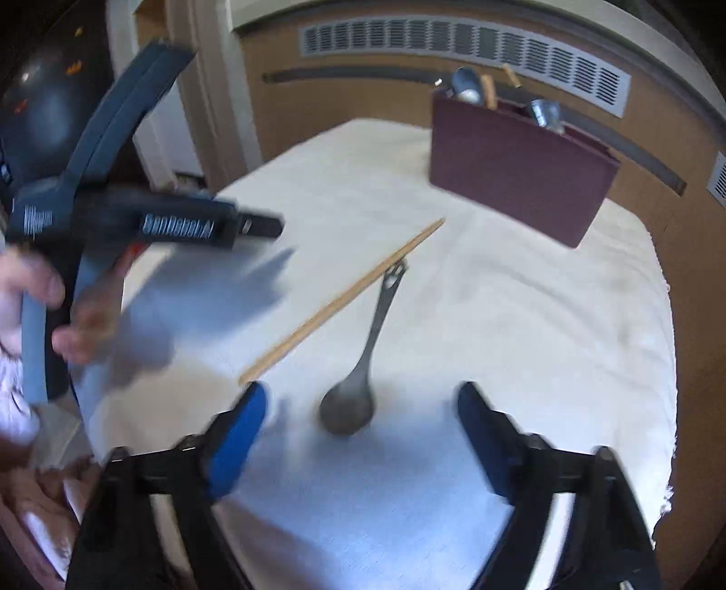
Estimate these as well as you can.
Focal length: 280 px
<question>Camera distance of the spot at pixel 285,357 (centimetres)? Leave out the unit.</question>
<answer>16.1</answer>
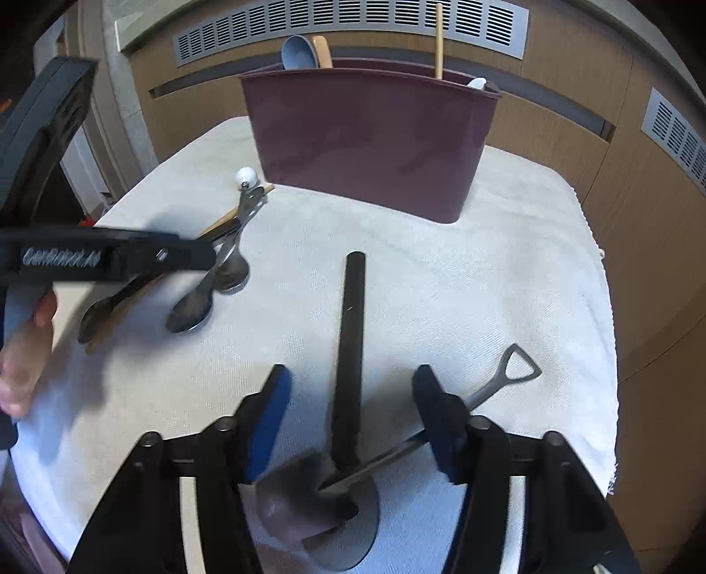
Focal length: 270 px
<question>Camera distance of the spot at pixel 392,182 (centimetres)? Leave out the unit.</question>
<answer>17.7</answer>
